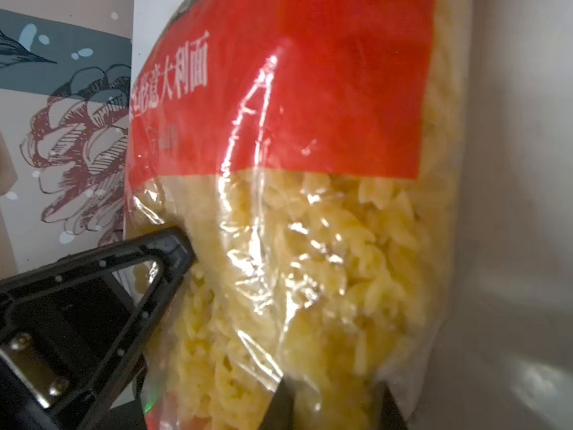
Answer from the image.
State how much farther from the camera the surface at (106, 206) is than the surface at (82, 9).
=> 0.105 m
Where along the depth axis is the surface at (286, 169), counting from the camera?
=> 0.078 m
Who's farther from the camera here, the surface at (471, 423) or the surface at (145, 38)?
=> the surface at (145, 38)
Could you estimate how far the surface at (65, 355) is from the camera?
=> 0.148 m
